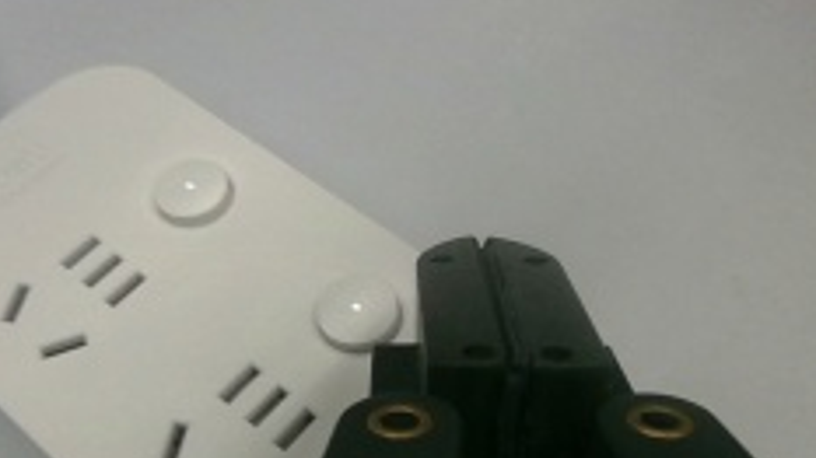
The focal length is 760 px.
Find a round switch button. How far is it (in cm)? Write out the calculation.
Pixel: (362, 309)
Opposite edges: (321, 335), (393, 292)
Size in pixels = sqrt((393 - 321)^2 + (335 - 292)^2) = 84 px
Real size ≈ 1.5 cm
Distance = focal length * real size / size in pixels = 760 * 1.5 / 84 = 13.6 cm
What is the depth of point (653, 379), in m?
0.169
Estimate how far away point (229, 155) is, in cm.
15.3
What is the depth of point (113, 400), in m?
0.127
